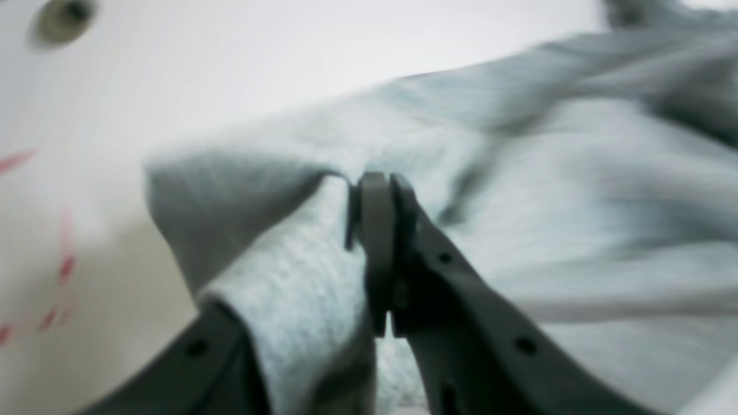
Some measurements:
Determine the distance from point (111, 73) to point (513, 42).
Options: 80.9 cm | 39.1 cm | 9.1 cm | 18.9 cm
39.1 cm
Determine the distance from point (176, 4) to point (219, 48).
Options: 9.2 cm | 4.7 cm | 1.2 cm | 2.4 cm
9.2 cm
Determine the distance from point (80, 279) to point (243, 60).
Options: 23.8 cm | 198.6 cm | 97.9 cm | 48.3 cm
23.8 cm
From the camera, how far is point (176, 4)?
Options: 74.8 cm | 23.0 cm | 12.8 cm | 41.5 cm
41.5 cm
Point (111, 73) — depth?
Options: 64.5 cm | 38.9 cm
38.9 cm
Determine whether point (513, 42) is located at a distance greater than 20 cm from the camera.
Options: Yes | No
Yes
